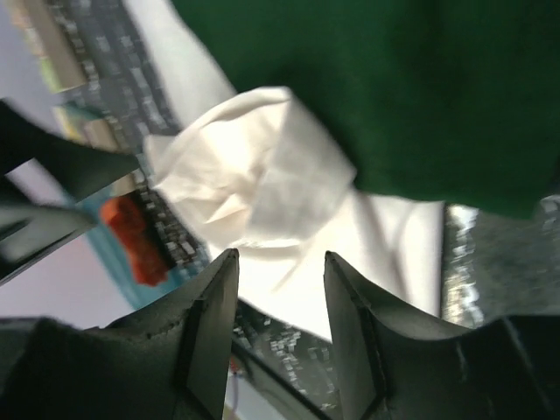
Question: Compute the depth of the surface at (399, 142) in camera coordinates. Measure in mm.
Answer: 146

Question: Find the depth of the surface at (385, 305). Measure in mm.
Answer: 86

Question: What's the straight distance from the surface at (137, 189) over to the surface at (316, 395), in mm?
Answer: 416

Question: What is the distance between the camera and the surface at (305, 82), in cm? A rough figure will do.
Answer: 17

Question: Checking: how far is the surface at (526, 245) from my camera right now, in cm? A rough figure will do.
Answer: 15

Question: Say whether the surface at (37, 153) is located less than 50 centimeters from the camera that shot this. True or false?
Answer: True

